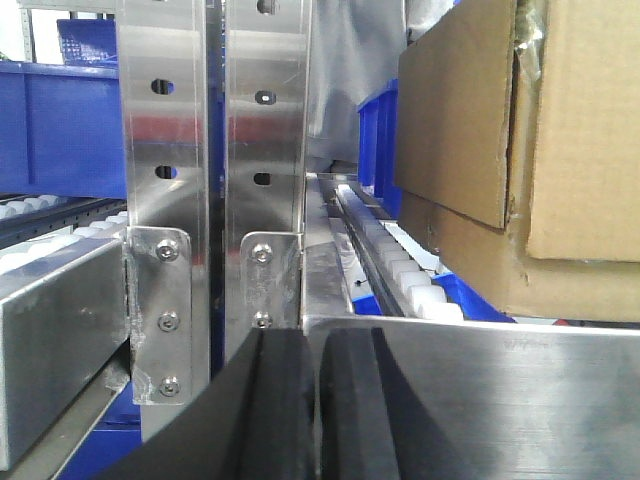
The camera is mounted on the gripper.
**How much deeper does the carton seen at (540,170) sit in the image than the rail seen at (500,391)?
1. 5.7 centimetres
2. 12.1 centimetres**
1. 5.7 centimetres

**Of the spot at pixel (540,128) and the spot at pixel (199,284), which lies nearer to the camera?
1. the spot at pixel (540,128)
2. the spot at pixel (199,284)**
1. the spot at pixel (540,128)

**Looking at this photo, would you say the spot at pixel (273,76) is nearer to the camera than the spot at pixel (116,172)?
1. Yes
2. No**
1. Yes

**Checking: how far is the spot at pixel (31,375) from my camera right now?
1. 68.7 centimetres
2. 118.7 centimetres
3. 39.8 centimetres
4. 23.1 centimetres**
4. 23.1 centimetres

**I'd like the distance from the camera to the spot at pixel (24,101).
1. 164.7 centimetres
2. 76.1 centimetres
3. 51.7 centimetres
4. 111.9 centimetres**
2. 76.1 centimetres

